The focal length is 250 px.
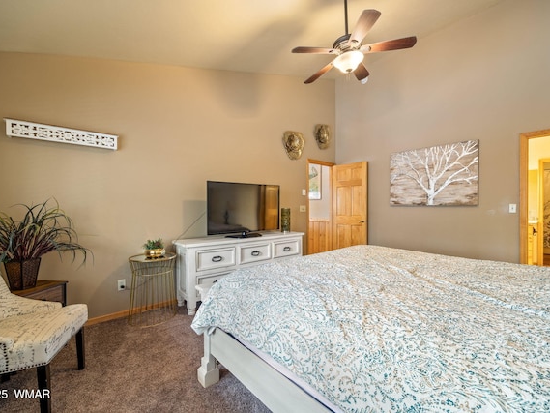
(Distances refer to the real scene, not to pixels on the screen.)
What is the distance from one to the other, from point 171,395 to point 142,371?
0.37 meters

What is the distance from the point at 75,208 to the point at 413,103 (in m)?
4.30

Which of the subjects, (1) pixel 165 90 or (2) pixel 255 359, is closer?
(2) pixel 255 359

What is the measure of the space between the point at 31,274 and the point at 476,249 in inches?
174

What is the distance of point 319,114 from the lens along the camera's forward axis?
438 cm

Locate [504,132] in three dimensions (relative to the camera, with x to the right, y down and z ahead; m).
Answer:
(2.62, -0.85, 2.82)

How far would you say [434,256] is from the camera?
2162 mm

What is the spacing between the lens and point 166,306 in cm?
296

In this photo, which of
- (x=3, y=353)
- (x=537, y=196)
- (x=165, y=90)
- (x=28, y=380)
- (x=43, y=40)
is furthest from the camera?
(x=537, y=196)

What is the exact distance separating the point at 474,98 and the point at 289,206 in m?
2.76

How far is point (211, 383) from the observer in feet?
5.46

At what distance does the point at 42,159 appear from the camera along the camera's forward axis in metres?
2.35

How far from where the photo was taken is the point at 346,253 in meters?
2.19

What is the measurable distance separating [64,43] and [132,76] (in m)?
0.60

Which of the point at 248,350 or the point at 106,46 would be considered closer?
the point at 248,350

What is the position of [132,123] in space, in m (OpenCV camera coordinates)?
(-1.53, -0.90, 2.78)

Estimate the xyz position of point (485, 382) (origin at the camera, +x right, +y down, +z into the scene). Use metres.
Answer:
(0.55, 0.45, 0.64)

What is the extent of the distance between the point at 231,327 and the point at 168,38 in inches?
105

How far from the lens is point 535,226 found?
13.7 ft

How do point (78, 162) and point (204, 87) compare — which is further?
point (204, 87)

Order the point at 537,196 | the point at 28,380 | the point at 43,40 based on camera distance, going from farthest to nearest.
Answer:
the point at 537,196 > the point at 43,40 > the point at 28,380

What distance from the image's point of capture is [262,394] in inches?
49.1

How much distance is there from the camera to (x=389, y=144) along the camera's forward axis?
12.6 ft
